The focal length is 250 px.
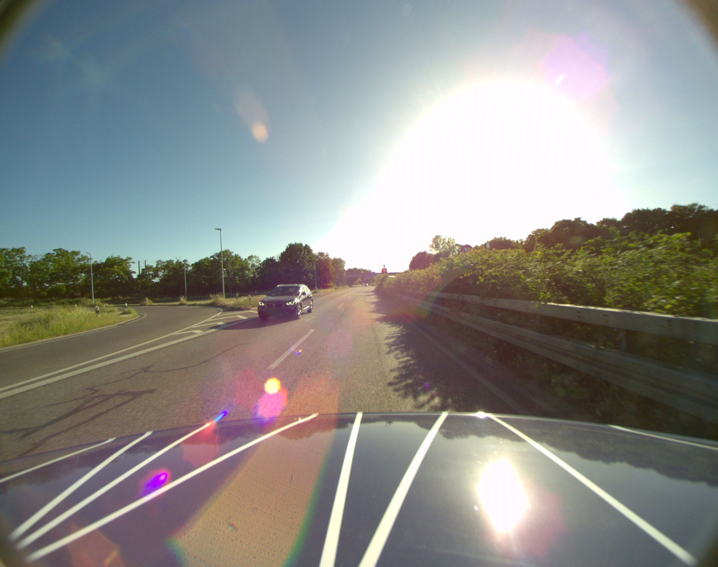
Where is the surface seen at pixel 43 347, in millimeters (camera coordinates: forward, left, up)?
(9144, 11503, -2207)

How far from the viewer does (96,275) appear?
54094mm

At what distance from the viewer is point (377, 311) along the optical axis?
14464 mm

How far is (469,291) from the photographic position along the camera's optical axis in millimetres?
6759

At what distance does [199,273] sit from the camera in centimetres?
6546

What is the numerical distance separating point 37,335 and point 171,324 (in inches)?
168

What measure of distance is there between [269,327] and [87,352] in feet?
17.0

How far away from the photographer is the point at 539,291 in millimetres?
4489

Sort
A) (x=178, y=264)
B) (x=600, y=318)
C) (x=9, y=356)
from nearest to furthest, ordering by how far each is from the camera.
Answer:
(x=600, y=318)
(x=9, y=356)
(x=178, y=264)

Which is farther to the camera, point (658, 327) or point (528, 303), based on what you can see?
point (528, 303)

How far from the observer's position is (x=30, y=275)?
46092 mm

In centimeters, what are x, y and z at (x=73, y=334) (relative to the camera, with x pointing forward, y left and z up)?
(1151, 1308, -218)

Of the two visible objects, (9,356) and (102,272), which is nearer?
(9,356)

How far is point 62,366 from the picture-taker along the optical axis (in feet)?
19.6

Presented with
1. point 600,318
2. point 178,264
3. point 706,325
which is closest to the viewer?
point 706,325

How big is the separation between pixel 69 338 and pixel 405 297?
15930 millimetres

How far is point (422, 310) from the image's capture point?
9.63 m

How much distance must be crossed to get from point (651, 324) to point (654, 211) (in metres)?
106

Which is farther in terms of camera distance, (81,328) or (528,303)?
(81,328)

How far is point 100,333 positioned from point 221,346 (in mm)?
9823

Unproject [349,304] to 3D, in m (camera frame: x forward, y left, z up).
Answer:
(20.44, 0.89, -1.46)

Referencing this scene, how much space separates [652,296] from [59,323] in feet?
63.4

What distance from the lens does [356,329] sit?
9287mm
